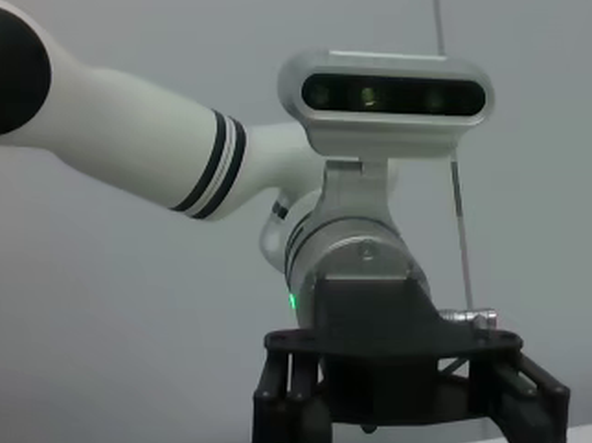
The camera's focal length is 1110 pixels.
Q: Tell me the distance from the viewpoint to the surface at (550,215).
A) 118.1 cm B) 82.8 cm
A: B
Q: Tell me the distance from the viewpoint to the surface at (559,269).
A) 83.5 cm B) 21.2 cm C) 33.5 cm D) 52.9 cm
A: A
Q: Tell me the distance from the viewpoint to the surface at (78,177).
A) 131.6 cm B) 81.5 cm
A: B
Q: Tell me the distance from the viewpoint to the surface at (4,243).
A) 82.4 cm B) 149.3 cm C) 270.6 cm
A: A
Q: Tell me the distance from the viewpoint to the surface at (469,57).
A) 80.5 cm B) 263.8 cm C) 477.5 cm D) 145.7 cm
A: A
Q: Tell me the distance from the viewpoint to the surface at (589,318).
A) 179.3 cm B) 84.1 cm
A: B
